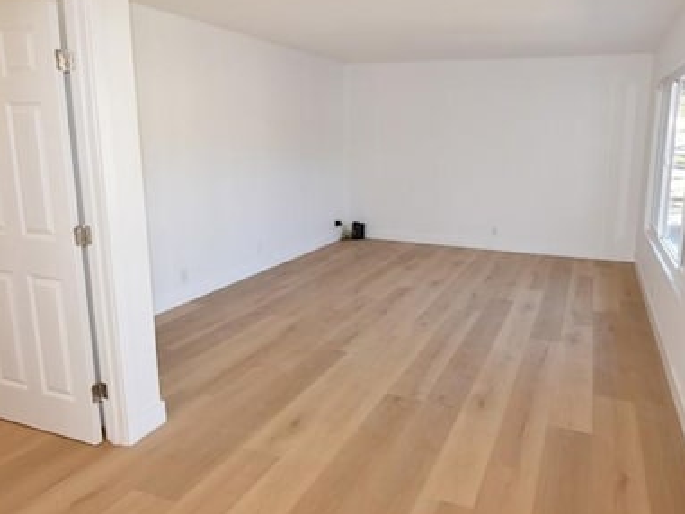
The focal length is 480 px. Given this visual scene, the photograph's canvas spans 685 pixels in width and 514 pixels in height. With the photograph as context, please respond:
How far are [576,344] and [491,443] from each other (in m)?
1.45

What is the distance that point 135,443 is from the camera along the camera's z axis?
2.68 metres

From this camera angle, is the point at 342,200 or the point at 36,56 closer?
the point at 36,56

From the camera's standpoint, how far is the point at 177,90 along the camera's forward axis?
172 inches

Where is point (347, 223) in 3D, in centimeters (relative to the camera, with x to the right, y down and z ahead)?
(12, -52, 728)

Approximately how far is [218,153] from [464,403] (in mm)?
3383

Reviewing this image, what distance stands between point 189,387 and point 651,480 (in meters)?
2.56

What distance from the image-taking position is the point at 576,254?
581 cm

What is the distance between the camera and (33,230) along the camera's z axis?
2.49m

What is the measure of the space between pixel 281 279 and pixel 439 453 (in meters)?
3.21

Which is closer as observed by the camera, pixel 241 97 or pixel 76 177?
pixel 76 177

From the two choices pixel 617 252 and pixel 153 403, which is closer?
pixel 153 403

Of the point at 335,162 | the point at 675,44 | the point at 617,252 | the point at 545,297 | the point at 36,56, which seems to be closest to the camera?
the point at 36,56

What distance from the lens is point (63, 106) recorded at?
7.39 feet

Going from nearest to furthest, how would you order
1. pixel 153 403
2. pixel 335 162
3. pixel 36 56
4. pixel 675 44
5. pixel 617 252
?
pixel 36 56, pixel 153 403, pixel 675 44, pixel 617 252, pixel 335 162

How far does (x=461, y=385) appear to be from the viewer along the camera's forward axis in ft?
9.90

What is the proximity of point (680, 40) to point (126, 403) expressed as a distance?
167 inches

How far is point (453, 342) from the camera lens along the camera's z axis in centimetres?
362

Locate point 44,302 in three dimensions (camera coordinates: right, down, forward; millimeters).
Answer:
(-1389, 201, 2581)

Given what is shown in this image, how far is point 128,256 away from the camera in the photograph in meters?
2.51

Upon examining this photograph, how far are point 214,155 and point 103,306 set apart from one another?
8.76 feet

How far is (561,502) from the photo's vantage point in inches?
79.9

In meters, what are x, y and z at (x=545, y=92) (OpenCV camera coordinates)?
(2.53, -2.04, 5.55)
